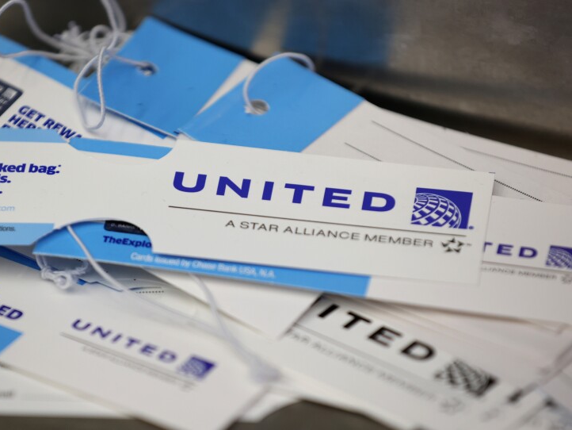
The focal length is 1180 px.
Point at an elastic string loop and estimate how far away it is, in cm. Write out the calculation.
Position in the image: (239, 348)
Endpoints: (189, 274), (269, 383)
Apparent span = sqrt((269 - 189)^2 + (383 - 274)^2) = 135 px
Real span ≈ 4.8 cm
Depth = focal length * real span / apparent span = 1180 * 4.8 / 135 = 42.0 cm
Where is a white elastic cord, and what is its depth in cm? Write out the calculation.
Position in the image: (219, 332)
Endpoints: (67, 228), (280, 374)
Apparent span = sqrt((280 - 67)^2 + (374 - 228)^2) = 258 px
Real span ≈ 9.1 cm
Depth = focal length * real span / apparent span = 1180 * 9.1 / 258 = 41.6 cm
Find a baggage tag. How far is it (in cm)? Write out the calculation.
Position in the image: (163, 79)
Endpoints: (82, 94), (245, 60)
Apparent span = sqrt((245 - 82)^2 + (94 - 60)^2) = 167 px
Real span ≈ 7.1 cm
Depth = focal length * real span / apparent span = 1180 * 7.1 / 167 = 50.2 cm
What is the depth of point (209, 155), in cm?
45.0
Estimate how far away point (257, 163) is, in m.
0.448
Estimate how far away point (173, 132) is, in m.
0.485
